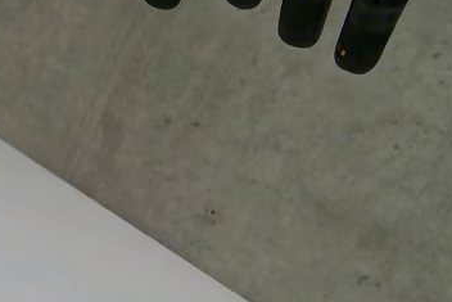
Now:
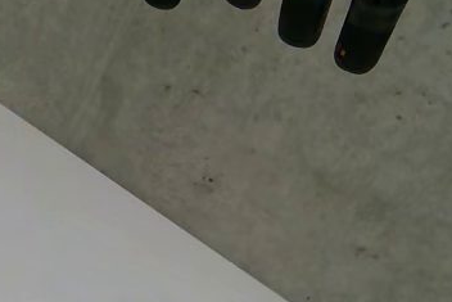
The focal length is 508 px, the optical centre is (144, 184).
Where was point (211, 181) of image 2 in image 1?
[213, 213]
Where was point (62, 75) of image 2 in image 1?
[63, 111]
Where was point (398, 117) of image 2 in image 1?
[395, 146]
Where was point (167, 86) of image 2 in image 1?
[167, 121]
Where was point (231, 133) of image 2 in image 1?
[232, 165]
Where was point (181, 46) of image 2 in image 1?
[180, 82]
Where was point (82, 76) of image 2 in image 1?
[83, 112]
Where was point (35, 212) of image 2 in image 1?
[41, 251]
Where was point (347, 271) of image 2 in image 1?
[351, 299]
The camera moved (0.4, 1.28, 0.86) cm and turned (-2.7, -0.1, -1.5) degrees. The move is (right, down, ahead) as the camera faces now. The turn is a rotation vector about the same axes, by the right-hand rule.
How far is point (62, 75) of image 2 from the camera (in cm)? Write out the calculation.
Match in image 1: (63, 111)
Lens distortion: small
Corrected for the turn = (63, 111) rotated by (2.7, 0.1, 1.5) degrees = (66, 84)
Shift in y = 84 - 75 = 9 px, too small to triangulate
Depth by eye ~ 72.1 cm
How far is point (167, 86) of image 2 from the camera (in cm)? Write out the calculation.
Match in image 1: (167, 121)
Lens distortion: small
Corrected for the turn = (167, 121) rotated by (2.7, 0.1, 1.5) degrees = (170, 97)
Shift in y = 97 - 86 = 11 px
Pixels from centre = 97 - 184 = -87 px
Depth = (focal length * move down - pixels from centre * move ahead) / shift = (508 * 1.28 - (-87) * 0.86) / 11 = (650.24 - (-74.82)) / 11 = 725.06 / 11 = 65.9 cm
